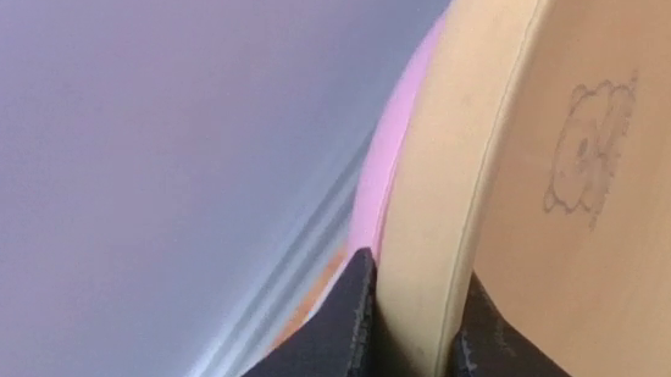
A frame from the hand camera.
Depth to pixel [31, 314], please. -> The camera is 42.6 centimeters from pixel [31, 314].
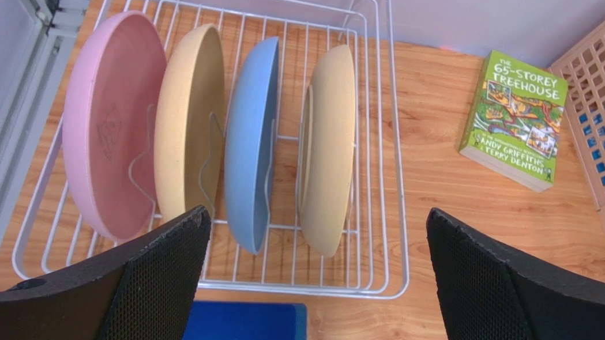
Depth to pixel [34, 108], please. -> The camera is 46.4 centimeters from pixel [34, 108].
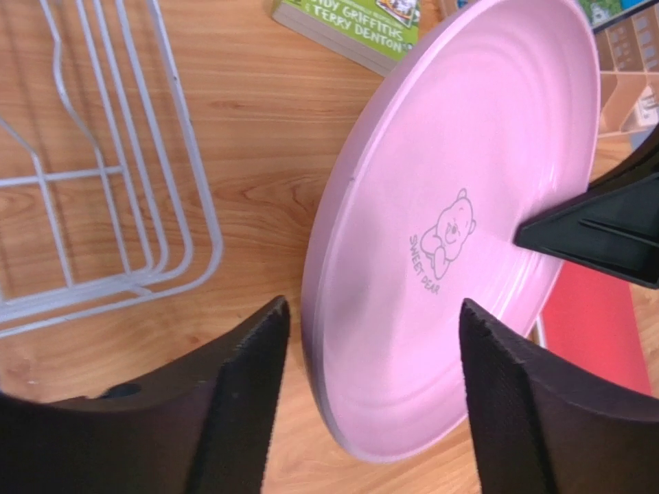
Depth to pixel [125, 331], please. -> The camera is 28.9 centimeters from pixel [125, 331].
